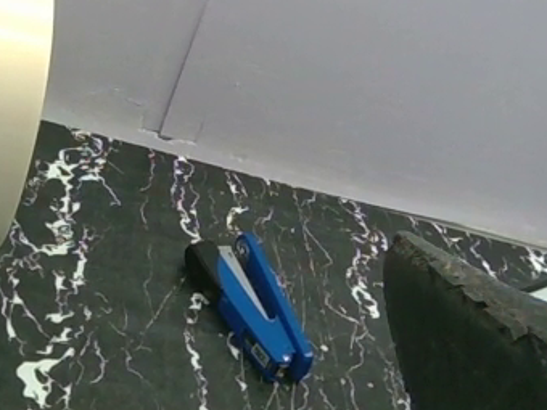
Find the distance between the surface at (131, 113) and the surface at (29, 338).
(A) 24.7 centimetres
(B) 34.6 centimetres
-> B
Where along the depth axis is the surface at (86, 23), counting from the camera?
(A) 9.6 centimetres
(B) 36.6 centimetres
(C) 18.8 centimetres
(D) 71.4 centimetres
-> D
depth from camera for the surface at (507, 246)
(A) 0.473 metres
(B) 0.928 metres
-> B
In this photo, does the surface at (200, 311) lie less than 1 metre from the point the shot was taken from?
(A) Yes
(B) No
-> A
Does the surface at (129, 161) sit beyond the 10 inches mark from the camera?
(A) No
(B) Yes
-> B
